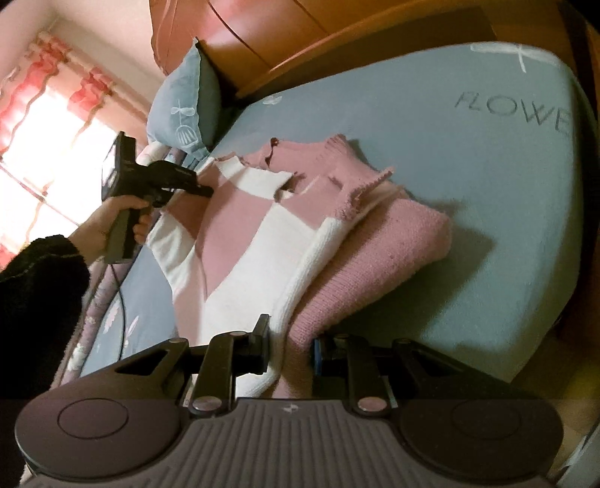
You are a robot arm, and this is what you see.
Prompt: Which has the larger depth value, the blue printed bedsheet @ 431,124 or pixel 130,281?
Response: Pixel 130,281, it's more distant.

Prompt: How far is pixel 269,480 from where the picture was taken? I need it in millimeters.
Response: Somewhere near 37 millimeters.

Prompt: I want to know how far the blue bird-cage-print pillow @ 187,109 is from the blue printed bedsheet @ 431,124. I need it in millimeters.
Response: 780 millimeters or so.

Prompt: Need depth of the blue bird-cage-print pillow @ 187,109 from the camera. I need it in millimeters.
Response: Depth: 713 millimeters.

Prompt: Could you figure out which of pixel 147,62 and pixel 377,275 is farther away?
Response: I'd go with pixel 147,62.

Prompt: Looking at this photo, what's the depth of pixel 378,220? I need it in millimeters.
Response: It's 123 millimeters away.

